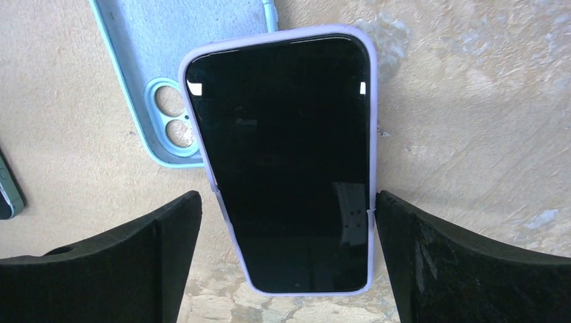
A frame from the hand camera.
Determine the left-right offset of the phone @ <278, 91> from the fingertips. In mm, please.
Looks like 3mm left.
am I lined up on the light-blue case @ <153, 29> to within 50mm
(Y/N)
N
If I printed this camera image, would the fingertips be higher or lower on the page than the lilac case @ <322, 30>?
In the camera image, the fingertips appear lower than the lilac case @ <322, 30>.
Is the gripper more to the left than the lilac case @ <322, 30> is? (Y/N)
Y
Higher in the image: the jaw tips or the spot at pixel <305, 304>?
In the image, the jaw tips appear higher than the spot at pixel <305, 304>.
